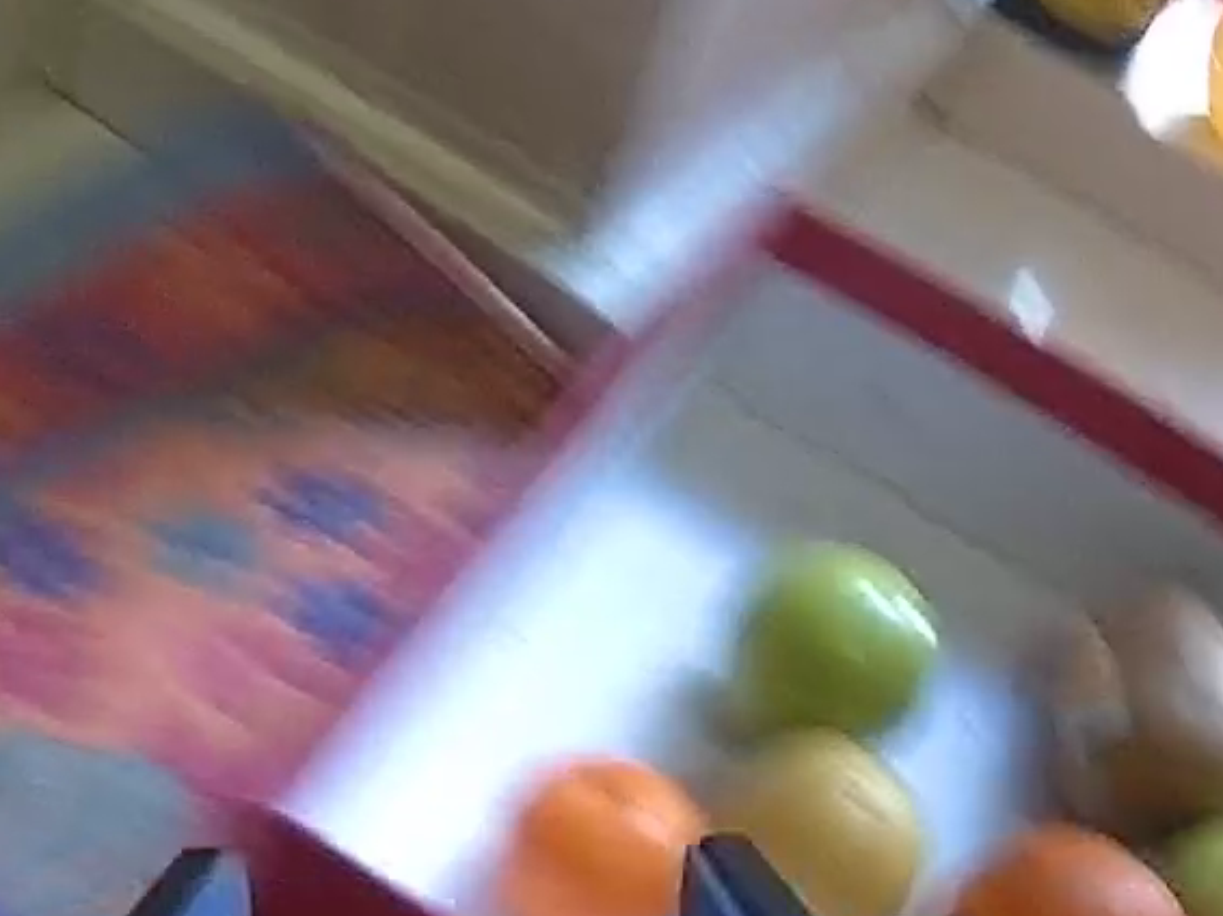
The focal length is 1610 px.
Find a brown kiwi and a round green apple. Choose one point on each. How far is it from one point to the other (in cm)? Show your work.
Brown kiwi: at (1161, 737), depth ≈ 33.7 cm
Round green apple: at (837, 651), depth ≈ 33.9 cm
Gap in the image plane ≈ 8.0 cm
Depth gap = 33.9 - 33.7 = 0.2 cm
Total distance = √(gap in the image plane² + depth gap²) = √(8.0² + 0.2²) = 8.0 cm
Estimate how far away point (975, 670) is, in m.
0.394
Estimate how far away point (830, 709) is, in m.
0.341
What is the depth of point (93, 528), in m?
0.366
